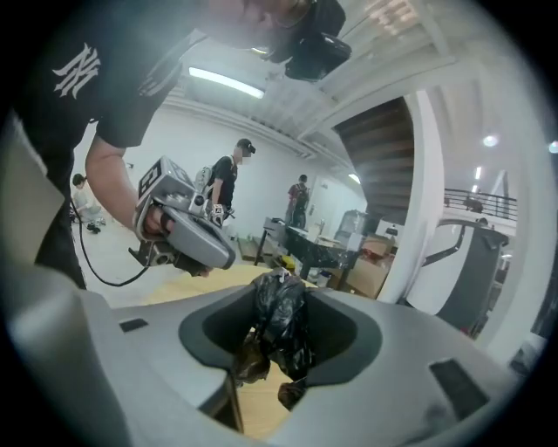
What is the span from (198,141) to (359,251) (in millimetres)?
3603

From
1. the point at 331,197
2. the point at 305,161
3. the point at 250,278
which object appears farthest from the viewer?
the point at 331,197

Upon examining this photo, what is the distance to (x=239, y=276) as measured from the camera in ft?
1.432

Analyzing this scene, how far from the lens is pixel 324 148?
8.606ft

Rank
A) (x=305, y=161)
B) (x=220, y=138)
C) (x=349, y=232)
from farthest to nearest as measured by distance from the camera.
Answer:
(x=305, y=161), (x=220, y=138), (x=349, y=232)

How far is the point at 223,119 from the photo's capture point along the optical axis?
2.282 metres

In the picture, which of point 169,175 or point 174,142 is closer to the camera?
point 169,175

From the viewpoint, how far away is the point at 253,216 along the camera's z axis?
313.7cm

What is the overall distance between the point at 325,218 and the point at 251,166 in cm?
260.5

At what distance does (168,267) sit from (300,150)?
335.8 centimetres

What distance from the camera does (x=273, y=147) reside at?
2997 millimetres

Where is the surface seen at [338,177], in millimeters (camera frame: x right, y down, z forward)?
(1903, -1368, 3859)

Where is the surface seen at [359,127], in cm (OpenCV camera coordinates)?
(132.0, -152.7, 168.2)

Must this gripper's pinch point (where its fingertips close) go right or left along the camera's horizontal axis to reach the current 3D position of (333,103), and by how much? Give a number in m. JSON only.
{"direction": "right", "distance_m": 0.861}

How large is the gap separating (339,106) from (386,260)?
2098 millimetres

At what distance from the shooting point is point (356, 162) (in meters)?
2.253

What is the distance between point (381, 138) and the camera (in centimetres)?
154.9

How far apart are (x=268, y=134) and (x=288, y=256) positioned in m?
2.548

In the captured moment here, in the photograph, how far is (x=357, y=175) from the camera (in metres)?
2.429

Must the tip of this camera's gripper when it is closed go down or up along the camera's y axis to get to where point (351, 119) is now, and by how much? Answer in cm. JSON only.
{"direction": "up", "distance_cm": 166.0}

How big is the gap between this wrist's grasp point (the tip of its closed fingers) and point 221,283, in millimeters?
341

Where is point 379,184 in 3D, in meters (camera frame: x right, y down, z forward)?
(1.957, -0.703, 2.146)

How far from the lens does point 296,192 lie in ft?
9.314

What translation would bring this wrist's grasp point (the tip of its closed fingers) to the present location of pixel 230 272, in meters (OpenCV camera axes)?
(-0.163, 0.132, 0.333)

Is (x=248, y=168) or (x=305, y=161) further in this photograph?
(x=305, y=161)

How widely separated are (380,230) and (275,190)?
238.7cm
